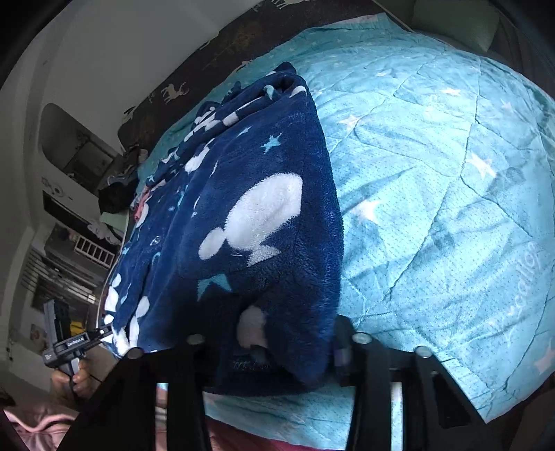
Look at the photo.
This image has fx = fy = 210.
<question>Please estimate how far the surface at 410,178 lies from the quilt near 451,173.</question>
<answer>3.4 centimeters</answer>
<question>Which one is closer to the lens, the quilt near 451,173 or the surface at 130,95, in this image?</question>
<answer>The quilt near 451,173</answer>
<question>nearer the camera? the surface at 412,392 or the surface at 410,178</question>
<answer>The surface at 412,392</answer>
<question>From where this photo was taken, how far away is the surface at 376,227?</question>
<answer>11.9 centimeters</answer>
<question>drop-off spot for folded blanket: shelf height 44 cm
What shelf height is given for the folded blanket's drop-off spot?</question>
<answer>The shelf height given is 44 cm.</answer>
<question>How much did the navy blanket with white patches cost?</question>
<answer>The photo doesn't show what the blanket cost, so I can't tell.</answer>
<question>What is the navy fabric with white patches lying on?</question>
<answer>It is lying on a light blue quilted cover, which looks like bedding.</answer>
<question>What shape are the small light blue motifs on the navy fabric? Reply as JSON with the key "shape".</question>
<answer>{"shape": "star"}</answer>
